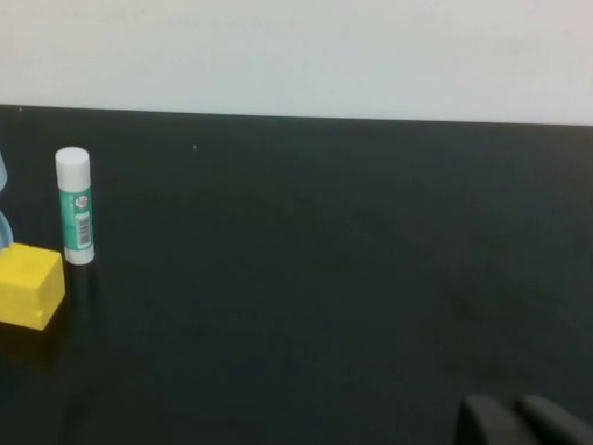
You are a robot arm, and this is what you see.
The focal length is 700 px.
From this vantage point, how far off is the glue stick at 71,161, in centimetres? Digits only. 41.0
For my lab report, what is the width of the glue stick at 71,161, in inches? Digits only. 0.7
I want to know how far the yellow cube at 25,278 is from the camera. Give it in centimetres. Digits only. 39.0
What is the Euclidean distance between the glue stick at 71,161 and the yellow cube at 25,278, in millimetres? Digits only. 74
